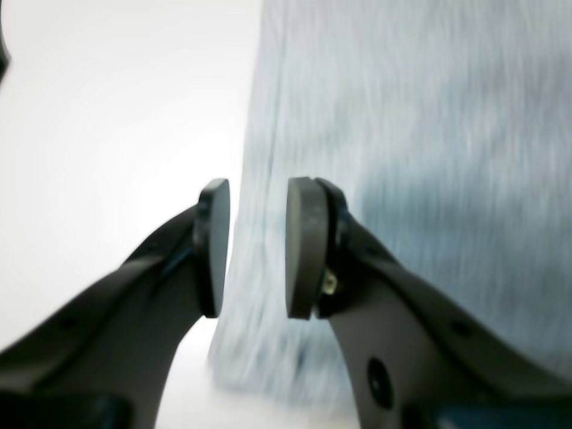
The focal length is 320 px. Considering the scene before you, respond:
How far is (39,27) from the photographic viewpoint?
0.971 ft

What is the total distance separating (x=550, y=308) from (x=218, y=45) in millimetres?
267

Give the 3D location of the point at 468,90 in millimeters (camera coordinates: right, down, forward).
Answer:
(106, -72, 194)

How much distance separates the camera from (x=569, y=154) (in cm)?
17.8

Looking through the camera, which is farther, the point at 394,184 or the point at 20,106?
the point at 20,106

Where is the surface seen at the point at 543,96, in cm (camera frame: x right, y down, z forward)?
(14.2, -6.5, 18.4)

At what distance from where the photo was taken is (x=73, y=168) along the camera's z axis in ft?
0.849

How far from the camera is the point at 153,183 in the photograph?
0.783 ft

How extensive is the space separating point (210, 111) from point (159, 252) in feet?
0.585

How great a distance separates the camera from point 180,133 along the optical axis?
0.240 meters

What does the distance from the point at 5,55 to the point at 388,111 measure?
359 millimetres

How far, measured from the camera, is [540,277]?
0.172m

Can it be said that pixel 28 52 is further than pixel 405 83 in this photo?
Yes

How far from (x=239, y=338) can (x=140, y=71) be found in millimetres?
220

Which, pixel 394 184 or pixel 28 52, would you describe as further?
pixel 28 52

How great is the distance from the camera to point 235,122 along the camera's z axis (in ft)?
0.757

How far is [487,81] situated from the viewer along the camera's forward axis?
0.630 feet

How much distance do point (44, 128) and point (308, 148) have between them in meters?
0.238

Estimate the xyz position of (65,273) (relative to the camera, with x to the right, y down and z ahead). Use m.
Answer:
(-0.172, 0.046, 0.243)

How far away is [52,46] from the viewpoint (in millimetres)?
288

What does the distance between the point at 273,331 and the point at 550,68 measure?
218mm
